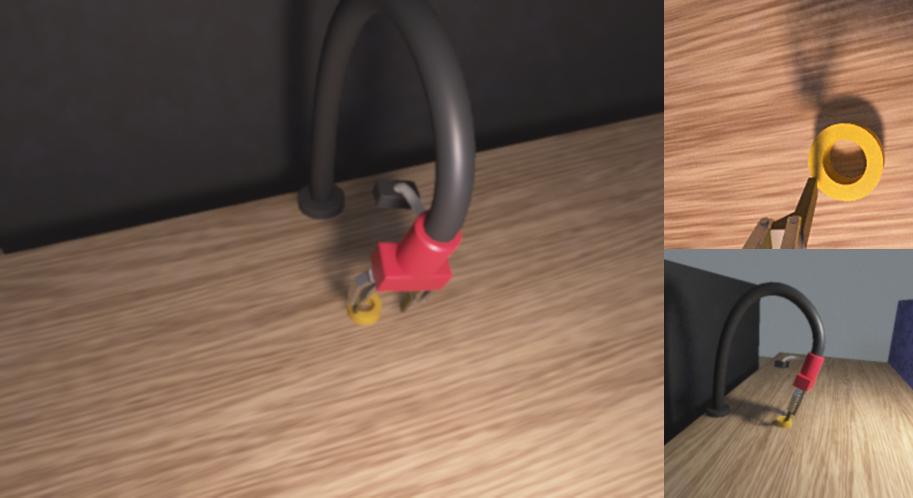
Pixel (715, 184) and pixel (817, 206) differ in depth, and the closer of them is pixel (817, 206).
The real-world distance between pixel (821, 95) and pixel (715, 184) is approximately 12.2 cm.
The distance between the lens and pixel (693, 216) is 26.1 cm.
